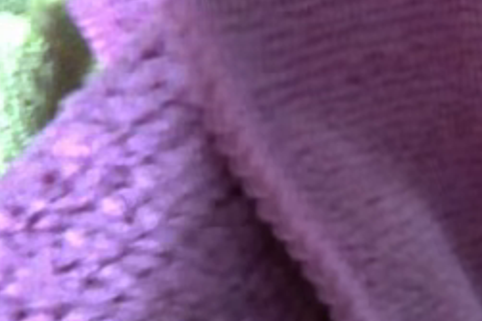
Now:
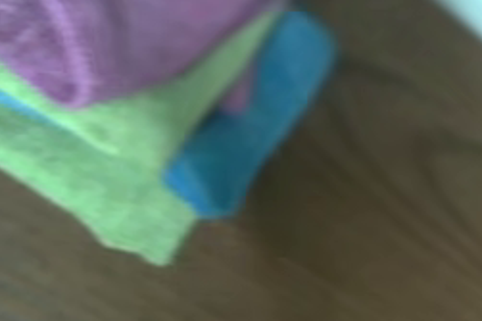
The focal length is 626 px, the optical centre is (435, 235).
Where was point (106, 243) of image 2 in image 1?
out of view
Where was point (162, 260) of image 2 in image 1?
out of view
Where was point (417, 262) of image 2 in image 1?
out of view
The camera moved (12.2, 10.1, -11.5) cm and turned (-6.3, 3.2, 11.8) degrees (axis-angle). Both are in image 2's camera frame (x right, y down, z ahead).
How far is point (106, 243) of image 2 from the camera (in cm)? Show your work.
Same point in image 1: out of view, so can't triangulate
Estimated depth ≈ 30.5 cm
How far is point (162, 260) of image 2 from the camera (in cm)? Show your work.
Same point in image 1: out of view, so can't triangulate
Estimated depth ≈ 31.8 cm
